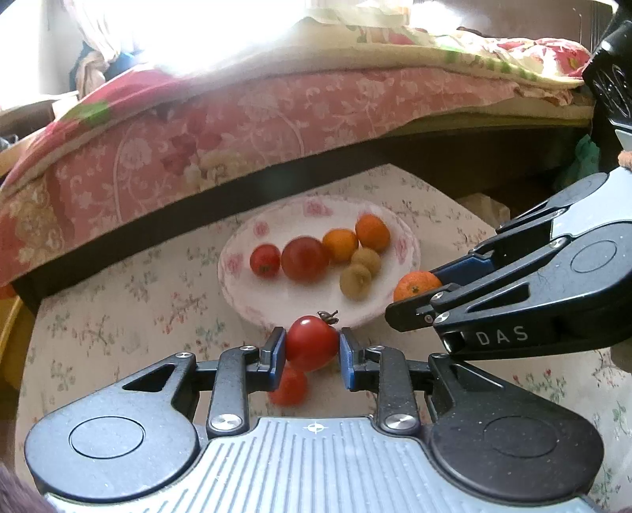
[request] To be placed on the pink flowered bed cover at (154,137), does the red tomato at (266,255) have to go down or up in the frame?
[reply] Up.
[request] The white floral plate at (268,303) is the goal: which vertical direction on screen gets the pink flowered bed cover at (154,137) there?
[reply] Down.
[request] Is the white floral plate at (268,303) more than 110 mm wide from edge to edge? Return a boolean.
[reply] True
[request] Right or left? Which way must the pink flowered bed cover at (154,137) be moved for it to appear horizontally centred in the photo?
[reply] Right.
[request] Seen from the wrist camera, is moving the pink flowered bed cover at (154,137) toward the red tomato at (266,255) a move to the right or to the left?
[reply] Right.
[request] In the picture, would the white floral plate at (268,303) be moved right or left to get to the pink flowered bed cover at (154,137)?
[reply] Left.
